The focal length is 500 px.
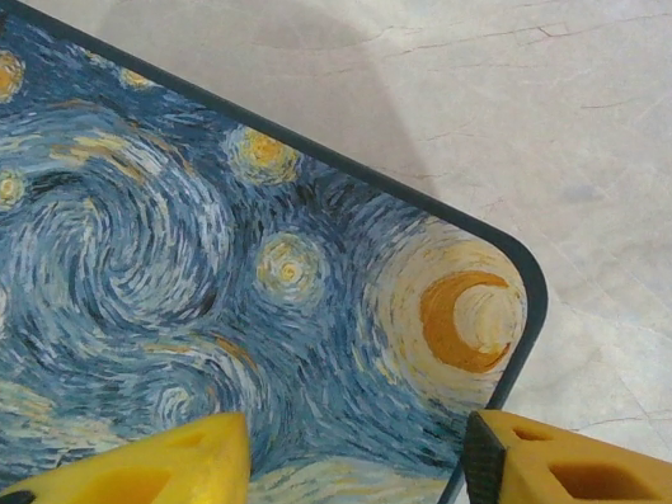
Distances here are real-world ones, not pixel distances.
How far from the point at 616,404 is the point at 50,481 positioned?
16.0 centimetres

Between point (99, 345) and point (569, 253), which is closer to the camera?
point (99, 345)

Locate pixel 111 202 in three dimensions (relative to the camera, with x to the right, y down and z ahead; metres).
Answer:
(-0.050, -0.011, 0.113)

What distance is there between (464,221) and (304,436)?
0.054 meters

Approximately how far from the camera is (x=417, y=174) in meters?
0.178

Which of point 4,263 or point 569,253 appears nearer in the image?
point 4,263

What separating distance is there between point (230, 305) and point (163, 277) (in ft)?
0.055

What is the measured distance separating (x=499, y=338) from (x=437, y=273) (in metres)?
0.017

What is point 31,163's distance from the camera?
11.7 cm

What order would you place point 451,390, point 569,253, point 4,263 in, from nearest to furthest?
1. point 451,390
2. point 4,263
3. point 569,253

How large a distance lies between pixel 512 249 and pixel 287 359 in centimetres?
5.0

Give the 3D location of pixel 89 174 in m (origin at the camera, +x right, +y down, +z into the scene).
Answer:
(-0.056, -0.017, 0.114)

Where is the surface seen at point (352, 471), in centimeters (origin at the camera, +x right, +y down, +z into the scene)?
(0.3, 4.3, 9.8)

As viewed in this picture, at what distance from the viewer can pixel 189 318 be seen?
4.24 inches

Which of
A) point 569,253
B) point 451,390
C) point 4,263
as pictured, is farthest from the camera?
point 569,253

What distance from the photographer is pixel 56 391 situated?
4.39 inches

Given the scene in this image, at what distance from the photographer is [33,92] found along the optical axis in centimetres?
11.9

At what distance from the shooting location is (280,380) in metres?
0.102

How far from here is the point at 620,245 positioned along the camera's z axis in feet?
0.538

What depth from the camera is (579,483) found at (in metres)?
0.071

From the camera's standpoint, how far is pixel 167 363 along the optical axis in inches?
4.23

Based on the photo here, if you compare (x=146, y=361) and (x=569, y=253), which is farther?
(x=569, y=253)

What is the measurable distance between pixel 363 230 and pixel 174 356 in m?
0.049
